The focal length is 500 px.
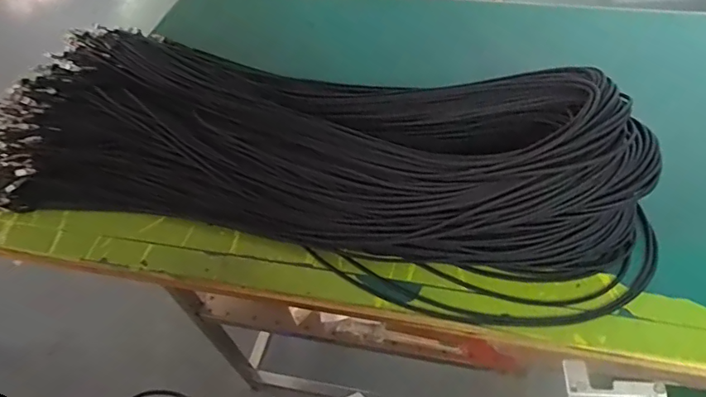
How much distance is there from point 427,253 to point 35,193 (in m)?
0.500

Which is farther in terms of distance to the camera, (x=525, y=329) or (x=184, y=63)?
(x=184, y=63)

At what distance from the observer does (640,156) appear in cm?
44.0

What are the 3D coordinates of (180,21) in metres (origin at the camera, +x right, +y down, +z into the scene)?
(-0.292, -0.303, 0.869)

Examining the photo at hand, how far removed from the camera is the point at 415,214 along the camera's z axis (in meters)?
0.501

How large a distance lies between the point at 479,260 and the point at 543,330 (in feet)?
0.295

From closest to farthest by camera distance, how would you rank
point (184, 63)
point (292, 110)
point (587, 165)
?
point (587, 165)
point (292, 110)
point (184, 63)

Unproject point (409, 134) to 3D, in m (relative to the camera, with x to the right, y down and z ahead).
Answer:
(0.066, -0.075, 0.577)

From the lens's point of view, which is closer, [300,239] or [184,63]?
[300,239]

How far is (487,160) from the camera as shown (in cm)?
48.9

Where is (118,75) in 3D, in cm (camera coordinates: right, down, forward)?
(-31.0, -16.5, 69.0)

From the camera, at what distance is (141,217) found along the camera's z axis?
62.8cm

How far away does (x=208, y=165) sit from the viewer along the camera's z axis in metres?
0.633

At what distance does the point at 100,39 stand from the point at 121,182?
0.213 meters

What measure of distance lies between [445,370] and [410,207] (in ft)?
3.127

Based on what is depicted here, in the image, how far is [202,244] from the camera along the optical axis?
0.590 metres

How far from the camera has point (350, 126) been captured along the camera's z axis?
0.607 m

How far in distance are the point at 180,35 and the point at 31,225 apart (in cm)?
39.0

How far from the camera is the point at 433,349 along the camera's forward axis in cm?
83.5

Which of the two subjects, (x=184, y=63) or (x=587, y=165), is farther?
(x=184, y=63)

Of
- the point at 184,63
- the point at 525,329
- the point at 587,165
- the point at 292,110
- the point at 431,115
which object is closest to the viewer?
the point at 587,165

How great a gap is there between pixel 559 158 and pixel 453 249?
138mm

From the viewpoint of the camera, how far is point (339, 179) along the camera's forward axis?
0.559 m
